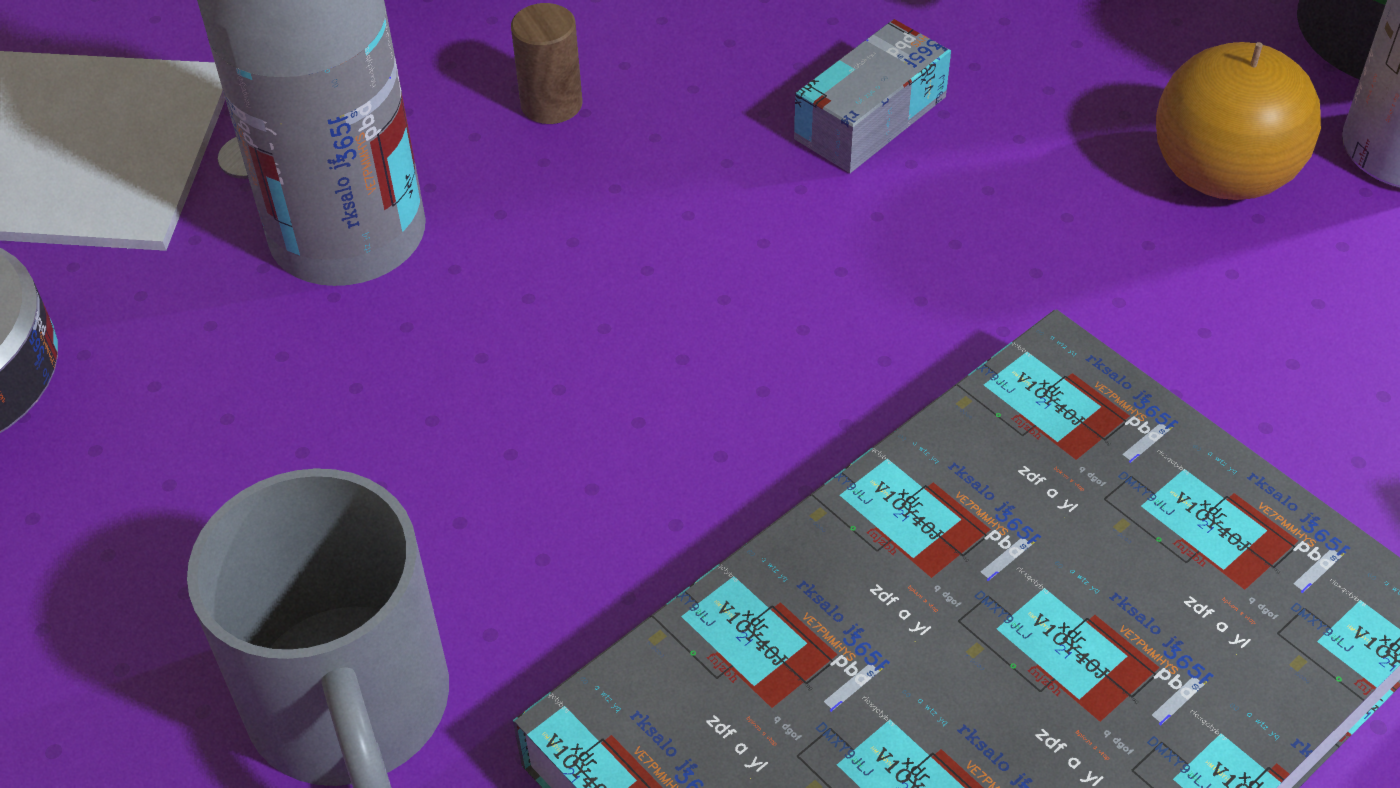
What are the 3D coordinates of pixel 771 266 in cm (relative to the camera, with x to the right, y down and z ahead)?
(2.8, -5.0, 71.4)

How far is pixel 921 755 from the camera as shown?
54.5 cm

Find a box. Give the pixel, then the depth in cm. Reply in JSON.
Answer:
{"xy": [871, 95], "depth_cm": 73.6}

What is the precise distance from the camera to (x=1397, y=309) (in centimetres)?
69.4

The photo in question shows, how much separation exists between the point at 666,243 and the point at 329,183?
0.444 feet

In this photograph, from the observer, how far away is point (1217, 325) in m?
0.69

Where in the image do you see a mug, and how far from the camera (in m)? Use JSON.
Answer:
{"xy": [312, 592], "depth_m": 0.602}

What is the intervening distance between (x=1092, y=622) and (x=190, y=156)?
0.41 meters

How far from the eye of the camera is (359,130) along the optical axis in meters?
0.66

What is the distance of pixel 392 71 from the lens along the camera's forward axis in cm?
66.3

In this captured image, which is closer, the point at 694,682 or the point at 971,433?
the point at 694,682

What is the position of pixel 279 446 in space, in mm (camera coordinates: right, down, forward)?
(-153, 19, 662)

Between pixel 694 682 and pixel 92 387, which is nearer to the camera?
pixel 694 682

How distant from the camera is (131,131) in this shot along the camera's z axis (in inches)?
29.99

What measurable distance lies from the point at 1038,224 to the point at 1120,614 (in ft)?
0.67

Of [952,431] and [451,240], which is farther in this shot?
[451,240]

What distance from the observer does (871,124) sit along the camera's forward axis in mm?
736

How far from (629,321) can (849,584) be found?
16.3cm

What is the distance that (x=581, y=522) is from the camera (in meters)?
0.64
